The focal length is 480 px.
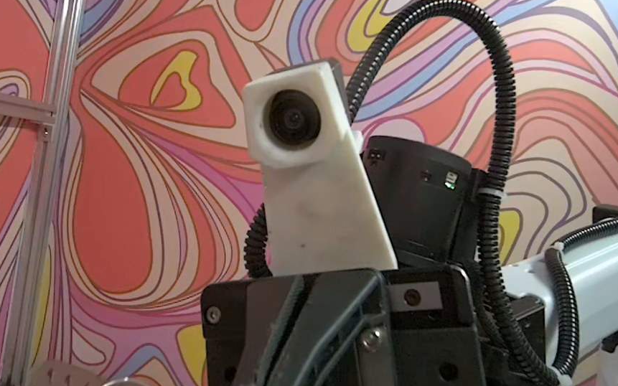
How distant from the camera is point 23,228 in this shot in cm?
80.1

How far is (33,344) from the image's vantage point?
833 millimetres

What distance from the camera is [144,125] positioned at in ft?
2.601

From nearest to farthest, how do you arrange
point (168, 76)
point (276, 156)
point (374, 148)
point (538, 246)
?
point (276, 156) → point (374, 148) → point (538, 246) → point (168, 76)

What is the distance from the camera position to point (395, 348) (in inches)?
7.03

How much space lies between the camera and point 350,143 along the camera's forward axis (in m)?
0.179

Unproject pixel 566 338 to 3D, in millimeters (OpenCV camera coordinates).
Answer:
(156, 83, 326)

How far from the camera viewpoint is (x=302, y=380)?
12.4cm

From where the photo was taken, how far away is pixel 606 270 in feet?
1.199

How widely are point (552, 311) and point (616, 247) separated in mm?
100

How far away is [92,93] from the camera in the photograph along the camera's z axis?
2.641 feet

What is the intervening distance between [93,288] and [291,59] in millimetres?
502

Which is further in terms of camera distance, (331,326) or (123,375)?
(123,375)

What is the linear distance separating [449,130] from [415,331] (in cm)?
59.4

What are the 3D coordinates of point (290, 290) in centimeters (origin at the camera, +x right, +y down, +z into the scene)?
(-0.7, 3.1, 16.6)

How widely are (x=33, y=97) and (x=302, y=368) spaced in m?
0.821

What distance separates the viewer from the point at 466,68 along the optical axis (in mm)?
728

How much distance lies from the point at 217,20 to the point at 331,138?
663 mm

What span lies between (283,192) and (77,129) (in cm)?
74.6

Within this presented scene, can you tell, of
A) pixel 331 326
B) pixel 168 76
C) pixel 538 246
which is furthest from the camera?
pixel 168 76

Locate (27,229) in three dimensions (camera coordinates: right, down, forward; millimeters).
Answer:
(-503, 61, 803)

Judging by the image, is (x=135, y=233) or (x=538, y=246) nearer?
(x=538, y=246)

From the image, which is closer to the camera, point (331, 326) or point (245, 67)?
point (331, 326)
